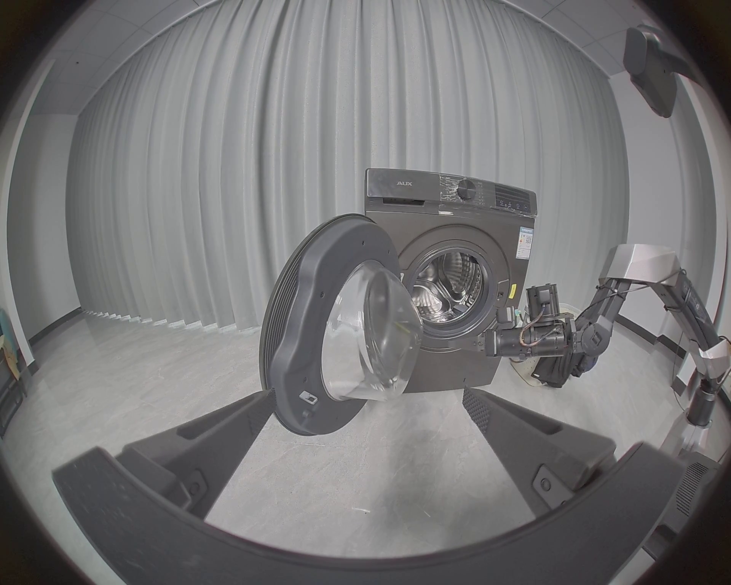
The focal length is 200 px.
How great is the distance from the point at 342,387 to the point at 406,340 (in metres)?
0.150

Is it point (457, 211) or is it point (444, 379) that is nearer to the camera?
point (457, 211)

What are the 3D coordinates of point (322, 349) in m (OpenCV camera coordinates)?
(-0.062, 0.084, 0.280)

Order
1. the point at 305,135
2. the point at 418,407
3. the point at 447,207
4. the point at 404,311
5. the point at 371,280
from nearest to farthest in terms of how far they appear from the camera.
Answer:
the point at 371,280 < the point at 404,311 < the point at 447,207 < the point at 418,407 < the point at 305,135

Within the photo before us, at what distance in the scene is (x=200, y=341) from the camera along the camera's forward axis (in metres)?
1.074

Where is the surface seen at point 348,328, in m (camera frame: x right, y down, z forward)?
(-0.024, 0.054, 0.291)

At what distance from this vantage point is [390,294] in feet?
1.185

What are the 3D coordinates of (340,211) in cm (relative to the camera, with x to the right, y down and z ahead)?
(-13.5, -44.5, 104.7)

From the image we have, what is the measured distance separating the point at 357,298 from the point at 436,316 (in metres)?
0.625

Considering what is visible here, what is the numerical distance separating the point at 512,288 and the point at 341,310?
650 millimetres

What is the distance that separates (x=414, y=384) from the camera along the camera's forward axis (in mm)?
758

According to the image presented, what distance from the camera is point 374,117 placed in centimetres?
86.9

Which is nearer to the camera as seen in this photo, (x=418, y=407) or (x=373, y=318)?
(x=373, y=318)

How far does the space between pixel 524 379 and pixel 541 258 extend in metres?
0.923

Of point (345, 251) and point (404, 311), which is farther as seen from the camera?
point (404, 311)

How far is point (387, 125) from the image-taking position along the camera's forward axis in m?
0.853

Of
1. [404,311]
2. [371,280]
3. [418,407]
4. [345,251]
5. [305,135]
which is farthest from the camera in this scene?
[305,135]

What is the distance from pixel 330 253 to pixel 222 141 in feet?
4.089

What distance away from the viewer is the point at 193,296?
1147 millimetres

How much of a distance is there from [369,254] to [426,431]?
661 mm

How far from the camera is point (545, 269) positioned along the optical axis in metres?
1.141

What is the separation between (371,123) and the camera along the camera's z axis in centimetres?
88.3

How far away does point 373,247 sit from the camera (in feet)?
1.219
